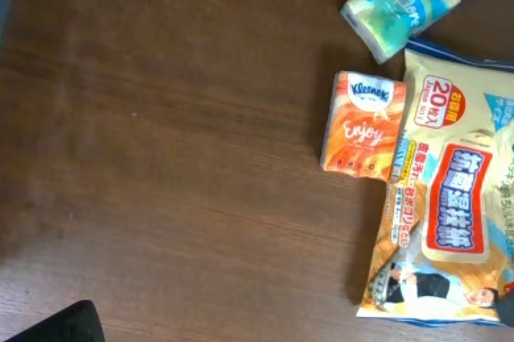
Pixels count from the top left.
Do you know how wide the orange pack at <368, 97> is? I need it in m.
0.051 m
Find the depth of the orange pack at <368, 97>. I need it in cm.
30.8 cm
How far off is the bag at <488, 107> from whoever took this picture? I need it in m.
0.319 m
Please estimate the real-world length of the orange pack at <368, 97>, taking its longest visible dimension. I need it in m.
0.073 m
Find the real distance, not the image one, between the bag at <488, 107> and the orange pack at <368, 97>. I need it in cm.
9.2 cm
